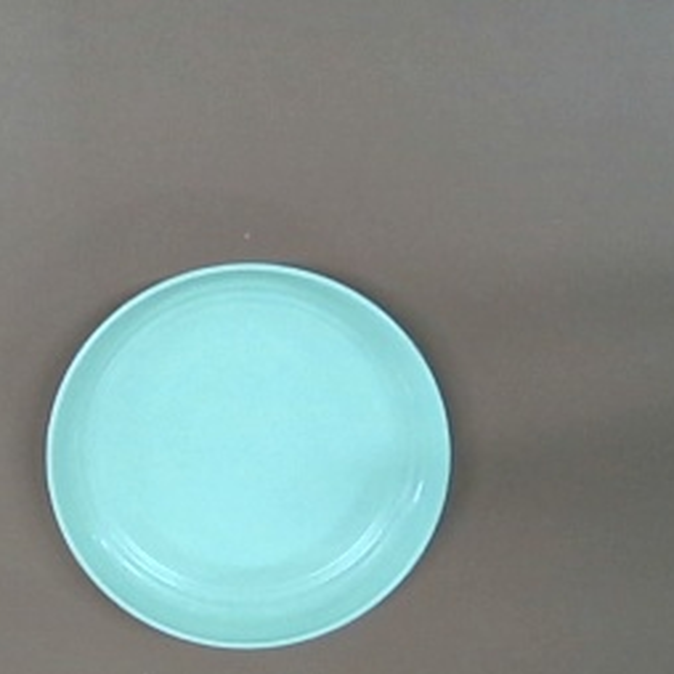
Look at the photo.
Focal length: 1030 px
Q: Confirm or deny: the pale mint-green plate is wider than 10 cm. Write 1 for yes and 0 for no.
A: 1
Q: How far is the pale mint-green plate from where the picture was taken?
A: Roughly 52.2 cm
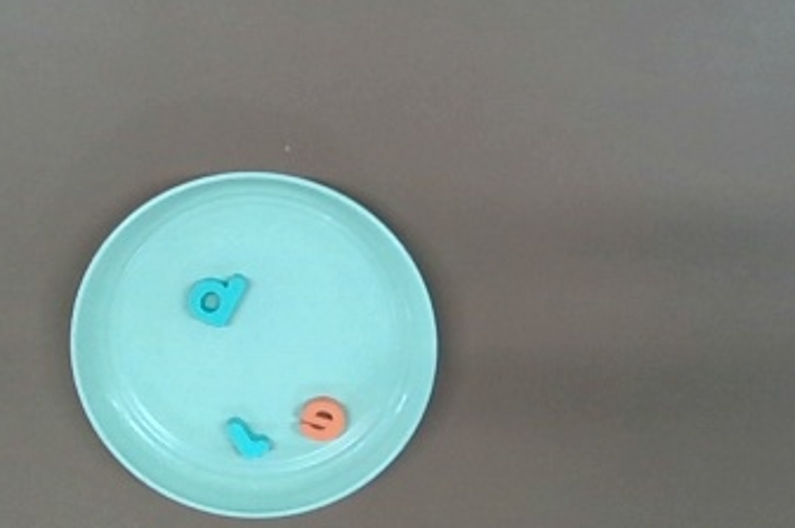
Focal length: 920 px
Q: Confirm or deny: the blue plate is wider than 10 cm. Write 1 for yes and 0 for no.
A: 1
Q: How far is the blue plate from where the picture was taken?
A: Roughly 51.4 cm
